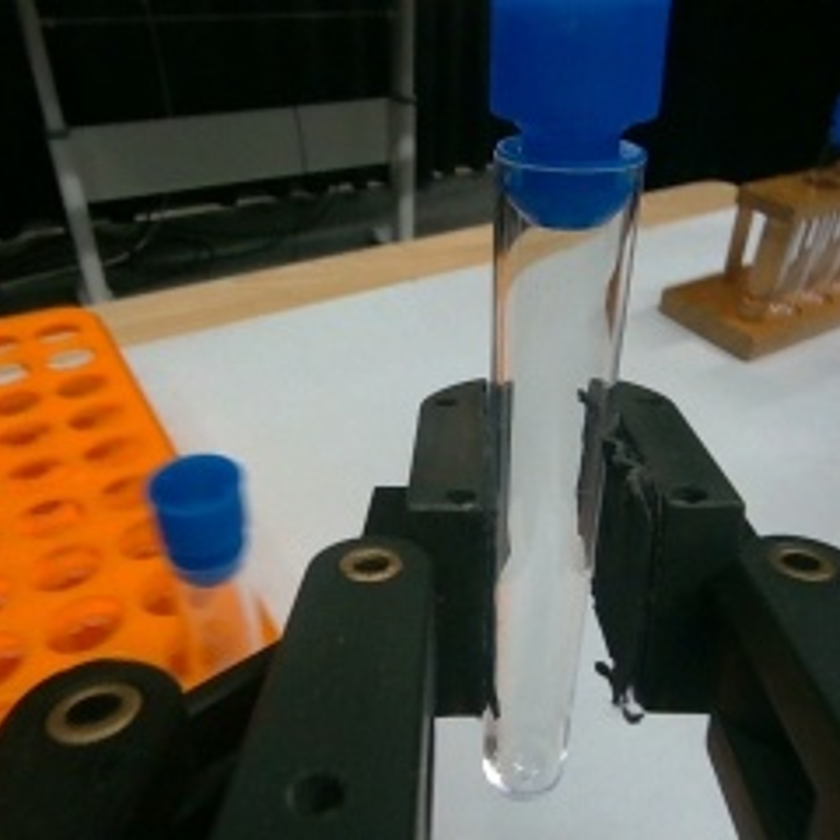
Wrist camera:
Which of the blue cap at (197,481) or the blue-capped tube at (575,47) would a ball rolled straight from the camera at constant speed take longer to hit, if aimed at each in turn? the blue cap
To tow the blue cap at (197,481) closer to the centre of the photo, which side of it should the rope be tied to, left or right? right
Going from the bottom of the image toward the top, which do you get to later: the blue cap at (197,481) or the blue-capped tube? the blue-capped tube
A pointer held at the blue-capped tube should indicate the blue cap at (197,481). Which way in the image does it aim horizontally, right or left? left
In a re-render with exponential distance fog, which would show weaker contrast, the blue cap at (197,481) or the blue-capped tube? the blue cap
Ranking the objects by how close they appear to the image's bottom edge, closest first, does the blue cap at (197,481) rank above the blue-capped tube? yes
